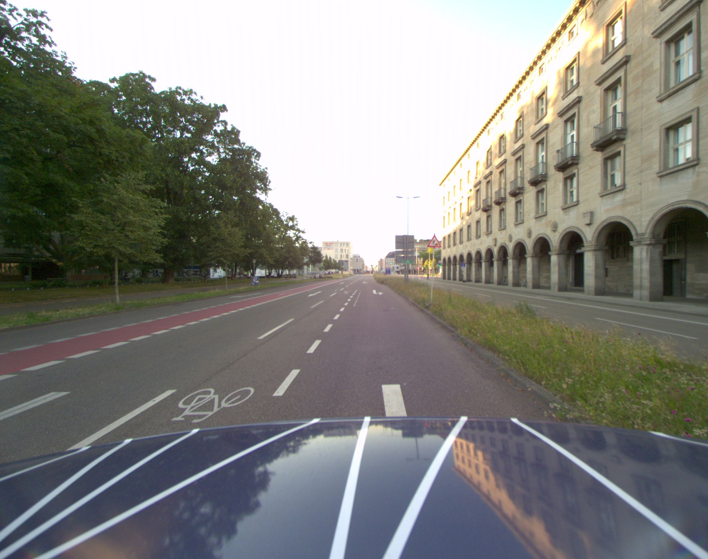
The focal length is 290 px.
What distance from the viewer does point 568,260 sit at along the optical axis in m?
25.3

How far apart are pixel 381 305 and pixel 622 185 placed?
52.0ft

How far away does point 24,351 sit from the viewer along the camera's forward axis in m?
7.22

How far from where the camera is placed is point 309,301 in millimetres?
16680

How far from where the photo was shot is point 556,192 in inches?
854

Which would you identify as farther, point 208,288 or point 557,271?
point 208,288

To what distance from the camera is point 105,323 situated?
10969 millimetres

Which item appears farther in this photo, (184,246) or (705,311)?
(184,246)

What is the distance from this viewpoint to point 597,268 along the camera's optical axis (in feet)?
58.6

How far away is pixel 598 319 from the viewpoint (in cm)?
1035

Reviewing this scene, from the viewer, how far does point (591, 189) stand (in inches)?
714

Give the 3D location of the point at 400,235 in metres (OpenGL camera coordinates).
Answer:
(4.81, 4.50, -28.81)

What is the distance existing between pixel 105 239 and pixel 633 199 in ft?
92.2

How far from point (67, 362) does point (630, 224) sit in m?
23.6

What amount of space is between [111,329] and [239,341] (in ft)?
18.1

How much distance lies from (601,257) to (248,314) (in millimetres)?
21431

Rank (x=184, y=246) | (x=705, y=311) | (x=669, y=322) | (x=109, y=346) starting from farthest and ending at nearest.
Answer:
1. (x=184, y=246)
2. (x=705, y=311)
3. (x=669, y=322)
4. (x=109, y=346)

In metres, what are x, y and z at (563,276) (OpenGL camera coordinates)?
(16.37, 0.27, -21.51)

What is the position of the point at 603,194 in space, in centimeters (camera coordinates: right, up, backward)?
(1562, 531, -1701)

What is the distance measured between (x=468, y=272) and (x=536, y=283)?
18182mm

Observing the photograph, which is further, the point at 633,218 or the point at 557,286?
the point at 557,286

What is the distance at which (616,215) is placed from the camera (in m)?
16.2

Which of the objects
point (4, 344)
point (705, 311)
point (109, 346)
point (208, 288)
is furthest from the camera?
point (208, 288)
